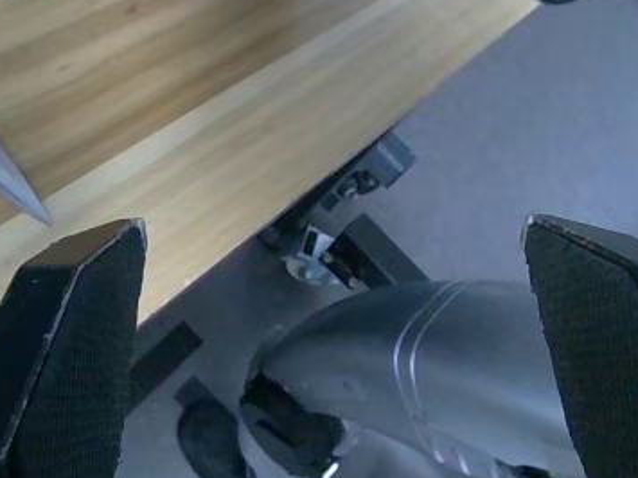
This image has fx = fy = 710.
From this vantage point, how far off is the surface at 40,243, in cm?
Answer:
It's 23.8 centimetres away.
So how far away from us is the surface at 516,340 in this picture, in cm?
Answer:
About 37.7 centimetres.
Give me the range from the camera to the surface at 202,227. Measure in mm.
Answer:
About 265 millimetres.
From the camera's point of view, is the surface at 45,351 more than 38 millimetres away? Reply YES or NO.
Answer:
YES.
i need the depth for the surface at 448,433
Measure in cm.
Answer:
I'd say 41.1 centimetres.
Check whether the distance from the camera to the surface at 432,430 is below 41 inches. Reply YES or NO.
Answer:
YES.
